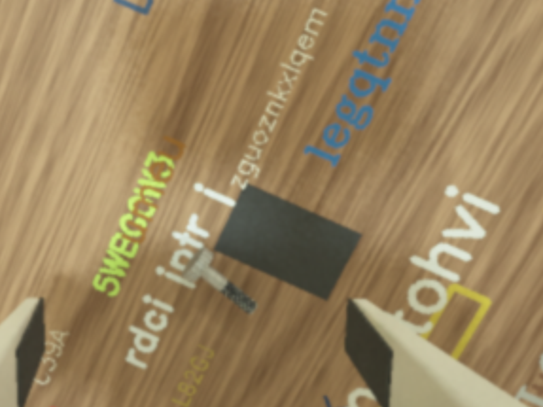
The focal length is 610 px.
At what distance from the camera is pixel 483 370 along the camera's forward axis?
0.177 m

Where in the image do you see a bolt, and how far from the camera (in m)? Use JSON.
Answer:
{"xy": [216, 279], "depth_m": 0.158}

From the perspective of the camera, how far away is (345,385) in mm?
176

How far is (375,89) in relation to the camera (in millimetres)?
156

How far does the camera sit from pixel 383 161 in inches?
6.33

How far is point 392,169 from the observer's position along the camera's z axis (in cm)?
16.1

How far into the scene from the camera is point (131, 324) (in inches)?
6.56
